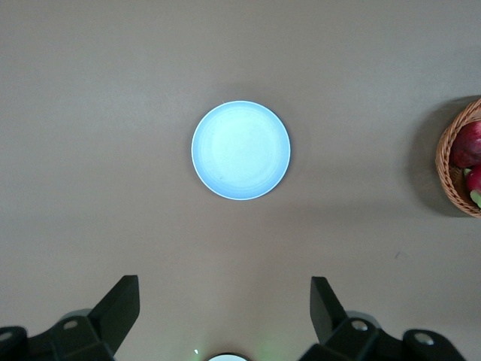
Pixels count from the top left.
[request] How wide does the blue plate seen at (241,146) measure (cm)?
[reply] ~20.0 cm
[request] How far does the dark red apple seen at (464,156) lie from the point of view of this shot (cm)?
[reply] ~52.6 cm
